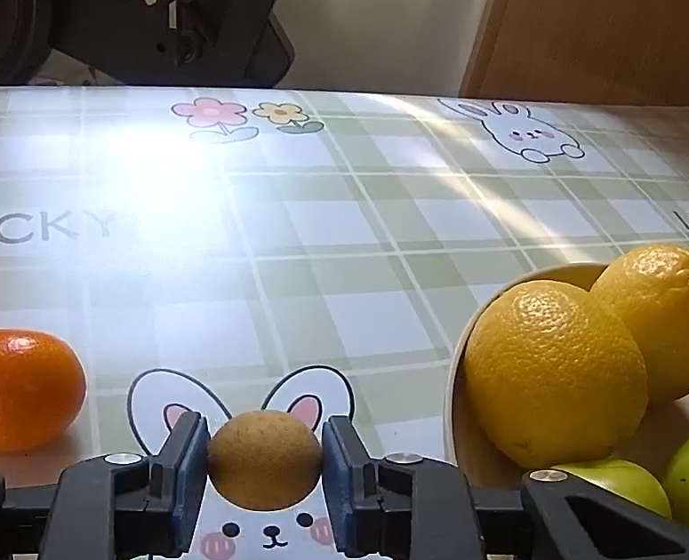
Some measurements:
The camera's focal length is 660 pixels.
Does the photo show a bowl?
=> Yep.
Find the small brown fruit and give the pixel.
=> (x=266, y=460)
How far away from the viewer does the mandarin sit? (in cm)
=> Approximately 15.4 cm.
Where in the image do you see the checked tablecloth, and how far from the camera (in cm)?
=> (x=95, y=250), 23.8 cm
